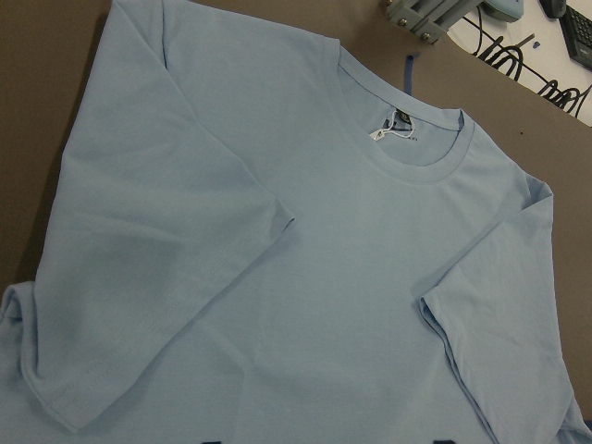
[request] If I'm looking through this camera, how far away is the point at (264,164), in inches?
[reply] Approximately 12.5 in.
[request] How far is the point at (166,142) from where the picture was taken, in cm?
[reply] Approximately 28.5 cm.
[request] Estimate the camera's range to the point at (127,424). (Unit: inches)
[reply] Approximately 9.0 in.
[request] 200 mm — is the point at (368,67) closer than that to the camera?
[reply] Nope.
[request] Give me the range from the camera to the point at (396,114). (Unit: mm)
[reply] Approximately 411 mm.
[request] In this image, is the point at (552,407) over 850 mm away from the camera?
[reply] Nope.
